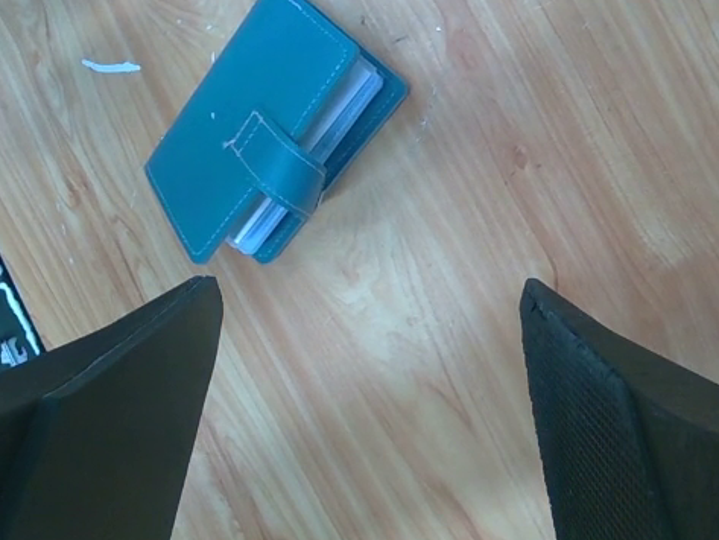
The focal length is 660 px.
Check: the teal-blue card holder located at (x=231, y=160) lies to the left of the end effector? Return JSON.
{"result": true}

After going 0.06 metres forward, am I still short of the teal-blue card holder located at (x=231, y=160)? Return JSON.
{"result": true}

